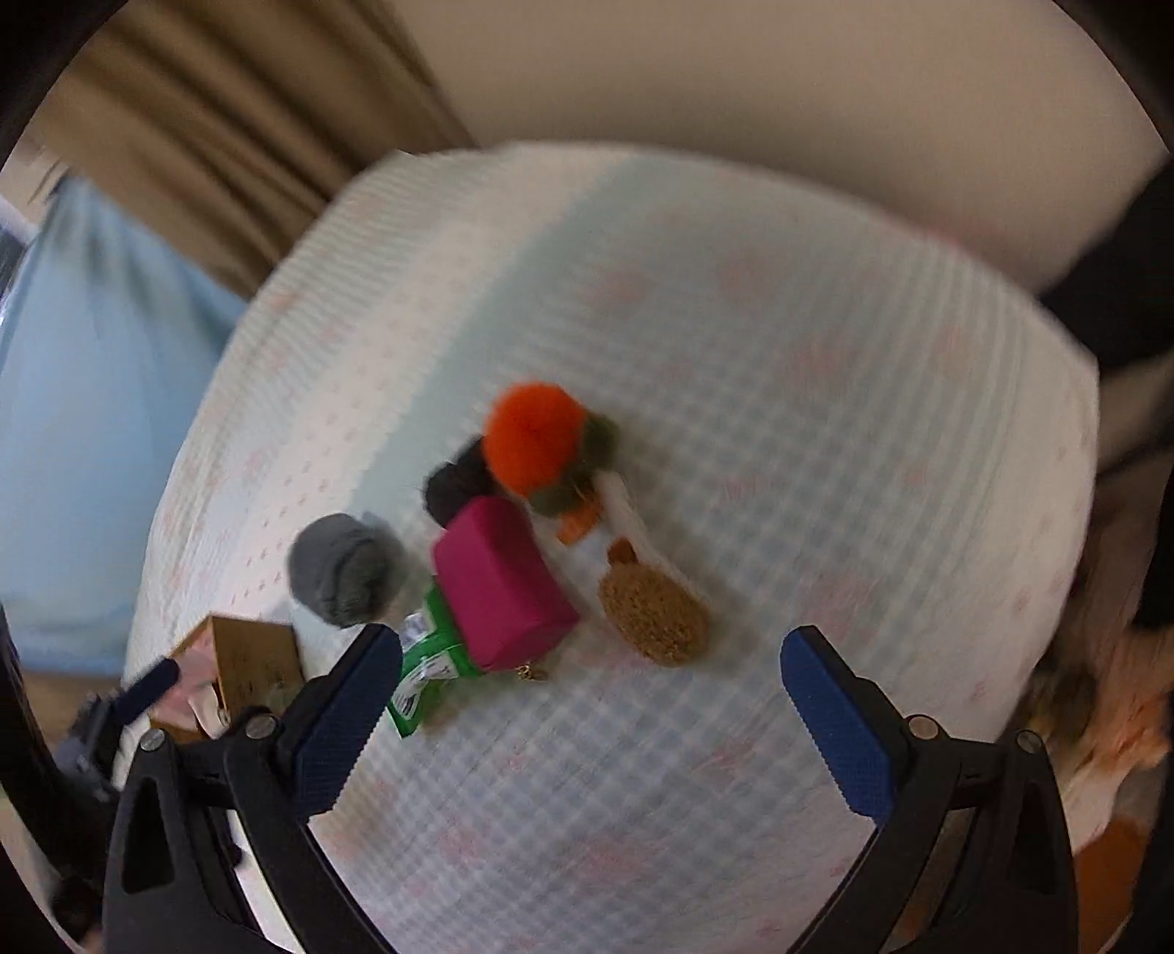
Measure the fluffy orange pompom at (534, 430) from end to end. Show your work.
True size ≈ 6.6 cm
Opposite edges: (498, 482), (564, 390)
Apparent size = sqrt((564 - 498)^2 + (482 - 390)^2) = 113 px
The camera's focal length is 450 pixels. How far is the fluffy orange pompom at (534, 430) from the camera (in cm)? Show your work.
Depth = focal length * true size / apparent size = 450 * 6.6 / 113 = 26.3 cm
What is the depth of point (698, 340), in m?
0.290
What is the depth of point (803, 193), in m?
0.296
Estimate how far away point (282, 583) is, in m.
0.390
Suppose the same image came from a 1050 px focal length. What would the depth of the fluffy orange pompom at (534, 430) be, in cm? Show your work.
Depth = focal length * true size / apparent size = 1050 * 6.6 / 113 = 61.3 cm
